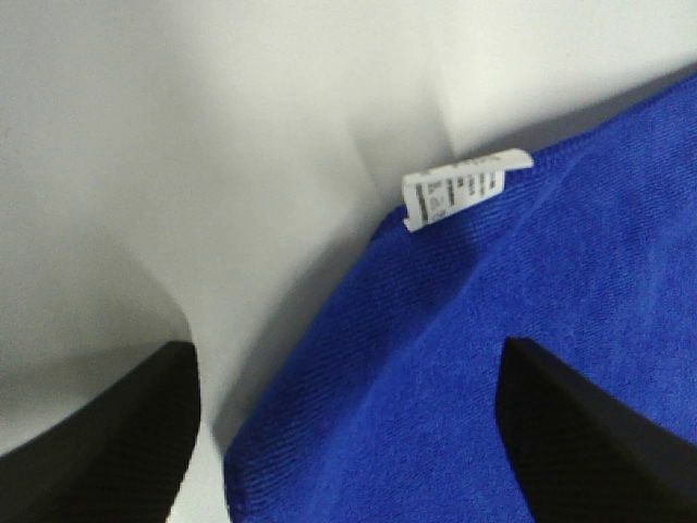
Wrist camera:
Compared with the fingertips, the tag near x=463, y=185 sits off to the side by 2.7 cm to the right.
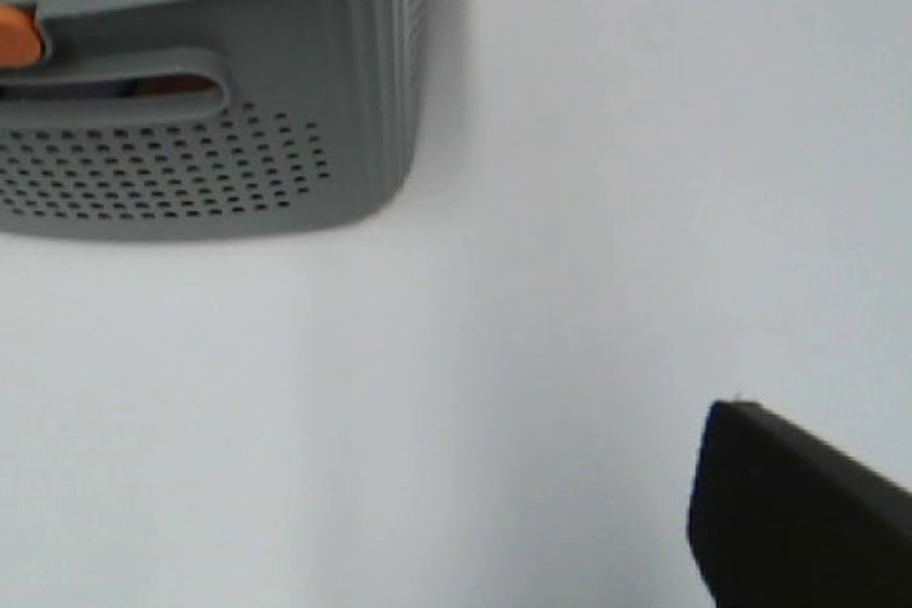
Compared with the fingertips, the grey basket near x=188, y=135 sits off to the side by 4.6 cm to the left.
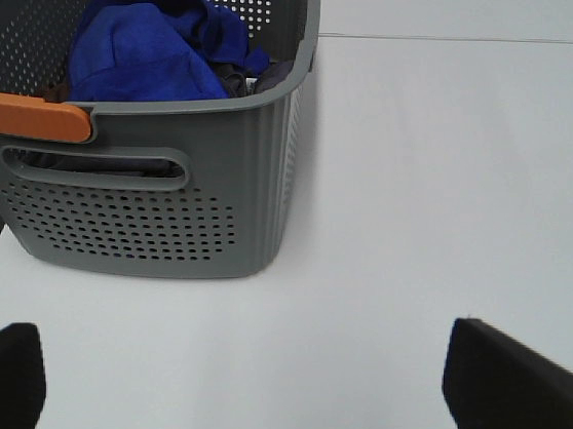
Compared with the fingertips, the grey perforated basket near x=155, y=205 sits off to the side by 5.8 cm to the left.
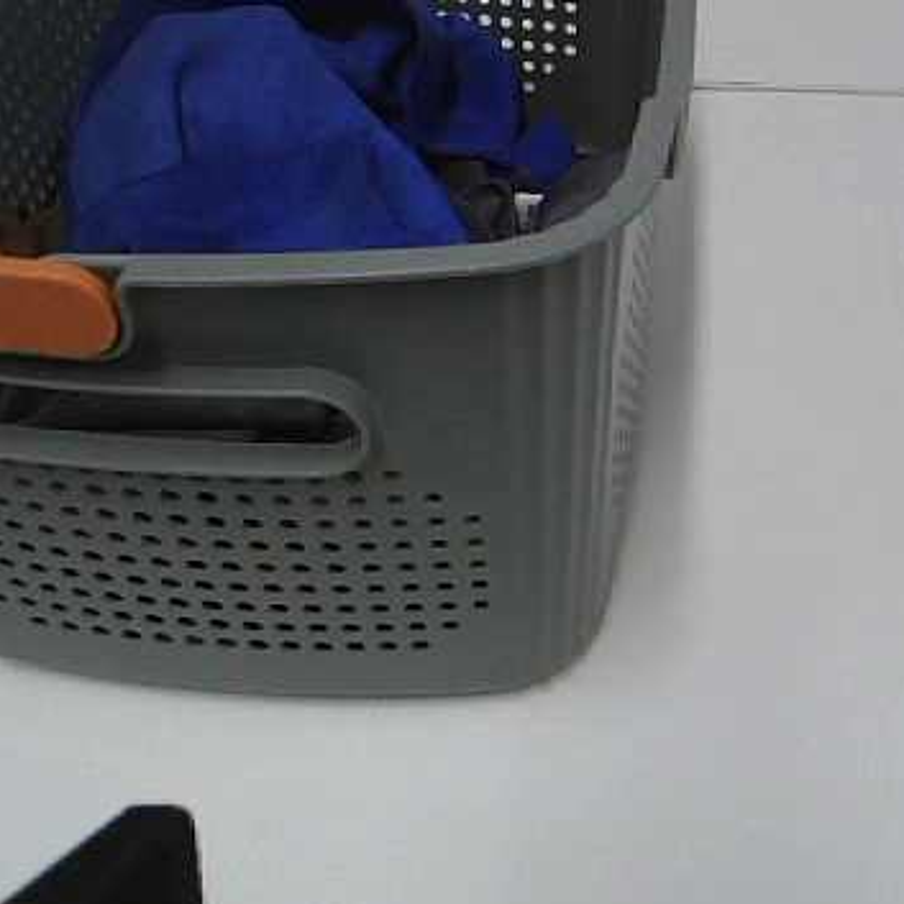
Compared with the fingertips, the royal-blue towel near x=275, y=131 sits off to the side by 10.9 cm to the left.
